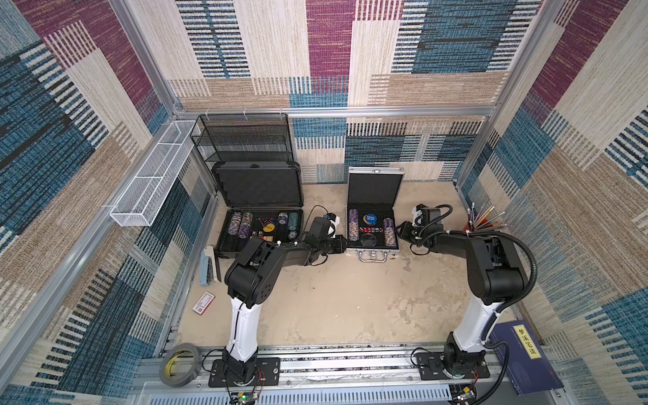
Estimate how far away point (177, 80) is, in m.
0.869
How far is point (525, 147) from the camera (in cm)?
84.8
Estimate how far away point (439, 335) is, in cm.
81.6
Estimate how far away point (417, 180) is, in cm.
126.6
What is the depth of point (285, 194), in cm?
103.3
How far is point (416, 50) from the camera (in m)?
0.812
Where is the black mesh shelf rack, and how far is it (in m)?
(229, 137), 1.055 m
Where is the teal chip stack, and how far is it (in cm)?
(294, 217), 105.9 cm
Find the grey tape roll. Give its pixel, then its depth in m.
(193, 349), 0.771 m
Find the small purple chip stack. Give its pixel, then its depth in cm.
(282, 218), 105.8 cm
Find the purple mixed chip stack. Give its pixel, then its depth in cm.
(244, 230), 102.1 cm
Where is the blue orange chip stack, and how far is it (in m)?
(233, 229), 1.022 m
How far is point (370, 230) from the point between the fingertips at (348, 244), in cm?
11.6
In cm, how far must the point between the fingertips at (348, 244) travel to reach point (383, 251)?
13.5
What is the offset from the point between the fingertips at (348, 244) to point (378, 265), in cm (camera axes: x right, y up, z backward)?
11.0, -7.8, 2.6
